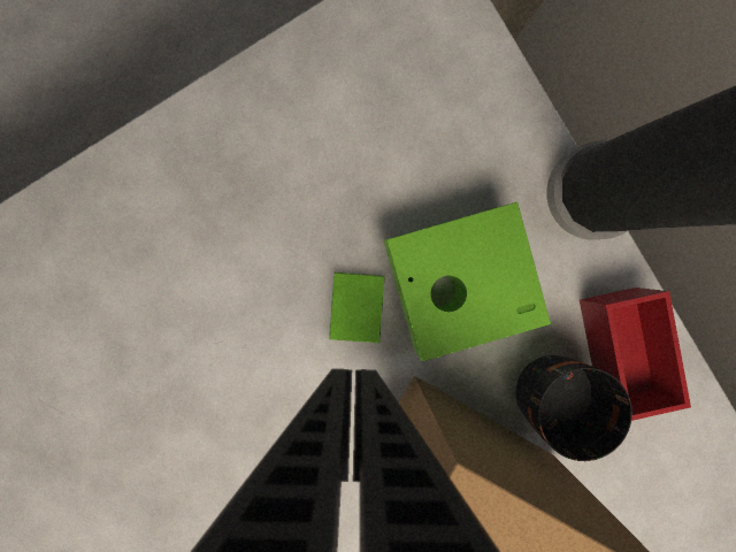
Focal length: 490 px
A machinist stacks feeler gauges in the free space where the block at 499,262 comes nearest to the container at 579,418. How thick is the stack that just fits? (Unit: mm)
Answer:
37
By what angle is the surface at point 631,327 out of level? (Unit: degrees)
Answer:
0
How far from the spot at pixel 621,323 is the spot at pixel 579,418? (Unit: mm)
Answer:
99
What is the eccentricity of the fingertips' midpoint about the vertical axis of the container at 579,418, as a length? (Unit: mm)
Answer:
210
